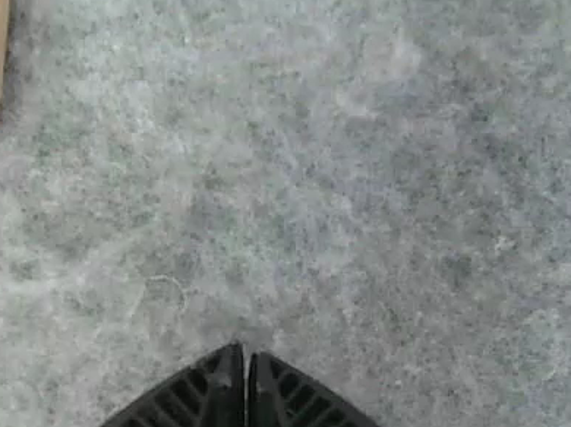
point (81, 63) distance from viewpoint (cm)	14.0
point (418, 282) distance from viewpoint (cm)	14.1
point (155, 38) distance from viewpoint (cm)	14.2
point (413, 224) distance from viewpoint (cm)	14.3
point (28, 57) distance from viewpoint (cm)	13.8
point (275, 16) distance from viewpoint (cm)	14.6
